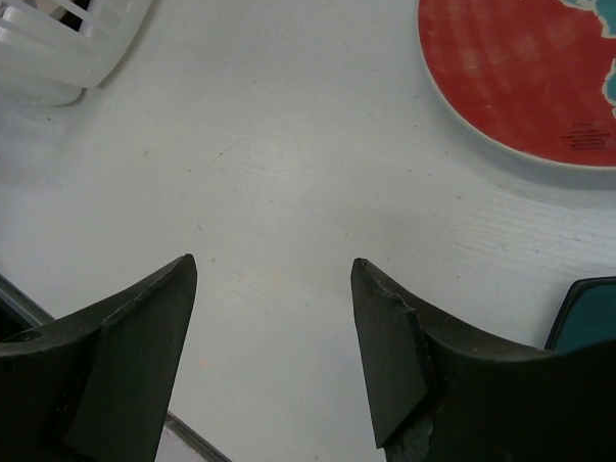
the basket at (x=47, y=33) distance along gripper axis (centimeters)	28.4
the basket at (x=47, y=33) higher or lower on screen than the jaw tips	higher
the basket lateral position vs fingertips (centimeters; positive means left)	22.0
